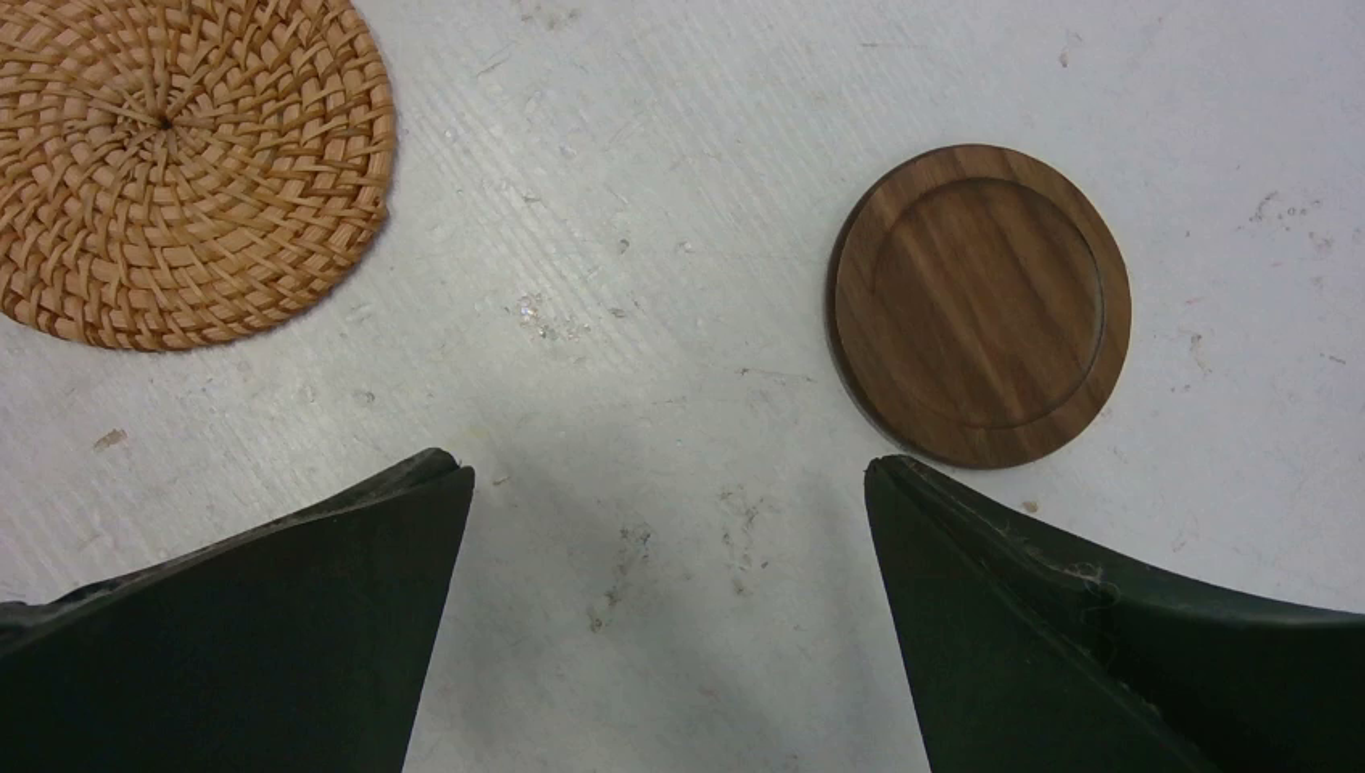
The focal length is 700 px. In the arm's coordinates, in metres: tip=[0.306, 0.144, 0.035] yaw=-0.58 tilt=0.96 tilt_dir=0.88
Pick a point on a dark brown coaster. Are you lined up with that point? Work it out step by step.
Dark brown coaster: pixel (979, 277)
Going straight down, the gripper lands at: (646, 465)
Gap right in the image ≈ 0.091 m
Gap up in the image ≈ 0.050 m
Image right, in the arm's axes = (cos(yaw), sin(yaw)) = (cos(-0.58), sin(-0.58)) = (0.836, -0.548)
Image up, in the arm's axes = (-sin(yaw), cos(yaw)) = (0.548, 0.836)
Move = gap right × image right + gap up × image up = 0.091 × (0.836, -0.548) + 0.050 × (0.548, 0.836) = (0.103, -0.008) m
Target = tip + move = (0.306, 0.144) + (0.103, -0.008) = (0.409, 0.136) m
Distance to move = √(0.103² + (-0.008)²) = 0.103 m
Lined up (within 0.02 m)? 0.103 ≥ 0.02, so no
